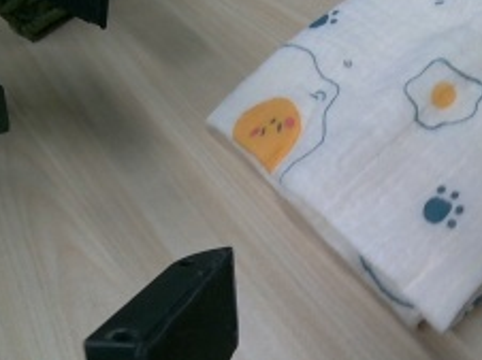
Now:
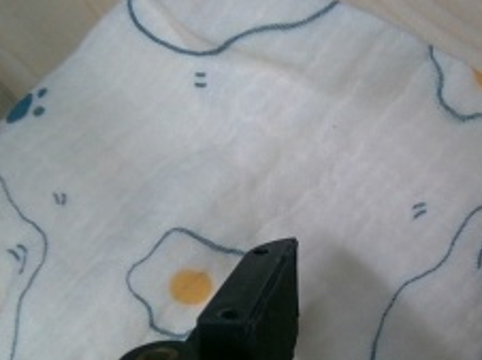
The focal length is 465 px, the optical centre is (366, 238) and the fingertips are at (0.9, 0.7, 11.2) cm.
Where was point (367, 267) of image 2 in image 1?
out of view
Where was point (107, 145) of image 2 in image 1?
[380, 36]
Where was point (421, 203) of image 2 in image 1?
out of view
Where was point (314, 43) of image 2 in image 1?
out of view
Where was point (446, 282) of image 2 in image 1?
out of view
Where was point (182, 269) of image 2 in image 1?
[441, 81]
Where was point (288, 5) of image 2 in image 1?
out of view
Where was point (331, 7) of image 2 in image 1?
out of view
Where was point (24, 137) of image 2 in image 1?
[325, 34]
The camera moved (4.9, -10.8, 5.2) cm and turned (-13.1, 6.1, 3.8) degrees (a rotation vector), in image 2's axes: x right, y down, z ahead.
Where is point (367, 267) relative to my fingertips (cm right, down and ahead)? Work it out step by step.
Same point in image 1: out of view, so can't triangulate
Estimated depth ≈ 10.8 cm
Right of the camera = (x - centre x) × depth / focal length = (367 - 366) × 10.8 / 465 = 0.0 cm
Down from the camera = (y - centre y) × depth / focal length = (267 - 238) × 10.8 / 465 = 0.7 cm
Offset = (right, down, depth) - fingertips = (0.0, 0.7, 10.8) - (0.9, 0.7, 11.2) = (-0.9, 0.0, -0.4) cm
Between the fingers? yes
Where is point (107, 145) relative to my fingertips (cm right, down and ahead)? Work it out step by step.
Same point in image 1: (380, 36)
Lens distortion: small
With the camera's turn undone = (380, 36) rotated by (13.1, -6.1, -3.8) degrees = (309, -107)
Disparity in y = -107 - 145 = -252 px
Pixels from centre = -107 - 238 = -345 px
Depth = (focal length × move down - pixels from centre × move ahead) / disparity = (465 × (-10.8) - (-345) × 5.2) / (-252) = (-5022 - (-1794)) / (-252) = -3228 / (-252) = 12.8 cm
Right of the camera = (x - centre x) × depth / focal length = (107 - 366) × 12.8 / 465 = -7.1 cm
Down from the camera = (y - centre y) × depth / focal length = (145 - 238) × 12.8 / 465 = -2.6 cm
Offset = (right, down, depth) - fingertips = (-7.1, -2.6, 12.8) - (0.9, 0.7, 11.2) = (-8.0, -3.3, 1.6) cm
Between the fingers? no
